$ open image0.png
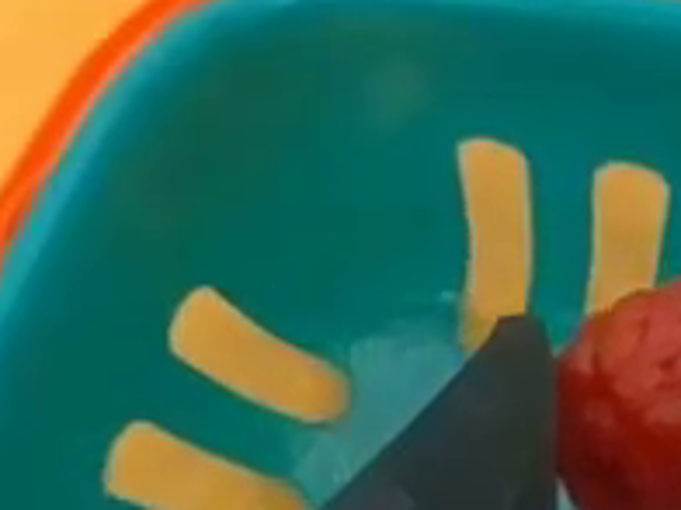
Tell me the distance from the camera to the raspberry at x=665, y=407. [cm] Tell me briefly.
Approximately 9.5 centimetres.
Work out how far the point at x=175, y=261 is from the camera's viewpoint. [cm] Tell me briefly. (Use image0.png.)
About 20.9 centimetres.
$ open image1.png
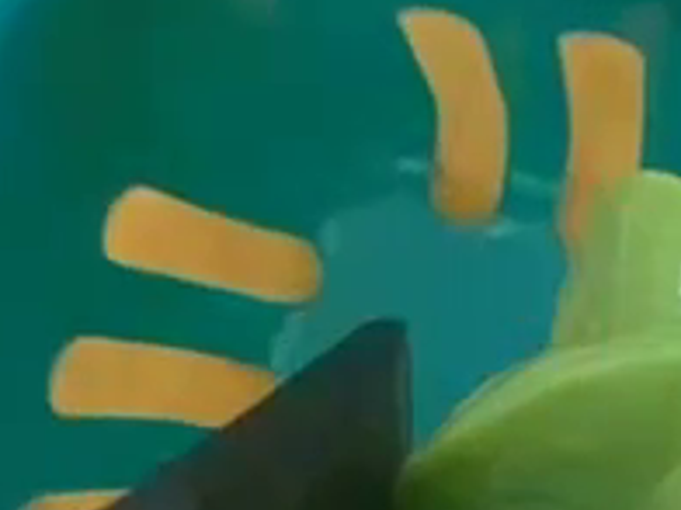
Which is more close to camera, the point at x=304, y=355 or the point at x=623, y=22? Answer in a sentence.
The point at x=623, y=22 is closer to the camera.
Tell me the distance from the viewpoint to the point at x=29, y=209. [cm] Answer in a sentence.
I'd estimate 17.9 centimetres.
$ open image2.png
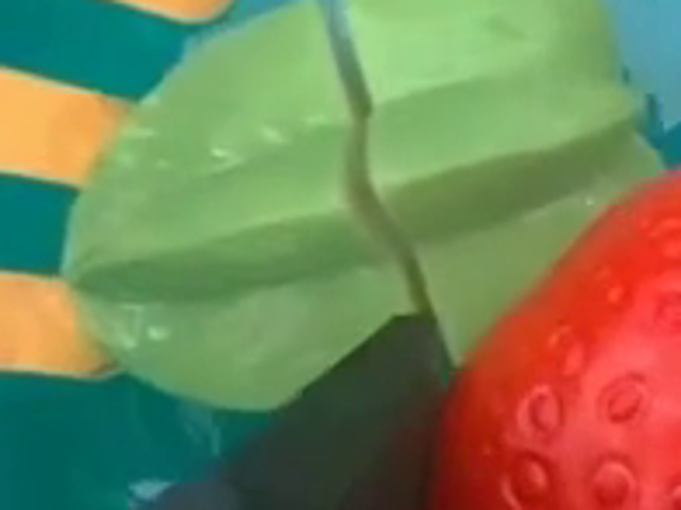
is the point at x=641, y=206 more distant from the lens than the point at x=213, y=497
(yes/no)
Yes.
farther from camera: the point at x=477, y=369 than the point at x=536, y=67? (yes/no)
No.
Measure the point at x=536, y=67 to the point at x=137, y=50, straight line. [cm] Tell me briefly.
Best guess: 6.5 centimetres.
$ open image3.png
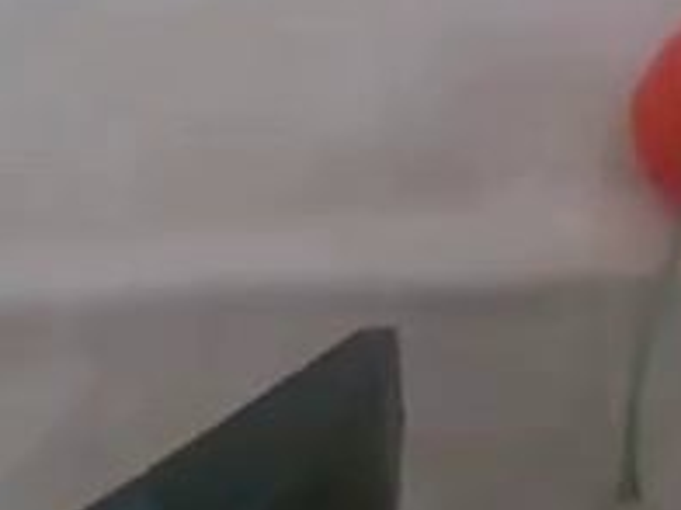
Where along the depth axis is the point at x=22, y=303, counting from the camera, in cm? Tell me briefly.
Looks like 12.7 centimetres.
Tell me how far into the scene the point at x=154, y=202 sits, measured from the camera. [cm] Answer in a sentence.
It's roughly 13.0 centimetres from the lens.
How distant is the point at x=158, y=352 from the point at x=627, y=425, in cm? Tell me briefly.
roughly 4.9 centimetres
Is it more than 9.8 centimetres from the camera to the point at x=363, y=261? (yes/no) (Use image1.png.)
Yes.
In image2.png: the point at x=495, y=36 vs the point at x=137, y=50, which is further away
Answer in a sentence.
The point at x=137, y=50 is further.
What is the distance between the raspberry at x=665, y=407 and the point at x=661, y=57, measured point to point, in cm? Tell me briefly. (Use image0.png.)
8.9 centimetres or so.
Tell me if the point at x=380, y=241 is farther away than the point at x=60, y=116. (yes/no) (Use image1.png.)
Yes.
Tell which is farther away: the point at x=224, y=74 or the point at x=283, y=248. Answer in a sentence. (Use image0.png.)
I think the point at x=283, y=248.
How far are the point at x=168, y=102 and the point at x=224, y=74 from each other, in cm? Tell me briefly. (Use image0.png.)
About 1.0 centimetres apart.
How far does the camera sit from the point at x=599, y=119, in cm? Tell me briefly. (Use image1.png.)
About 19.9 centimetres.
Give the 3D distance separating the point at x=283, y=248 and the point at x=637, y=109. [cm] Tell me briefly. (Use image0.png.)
Roughly 7.8 centimetres.
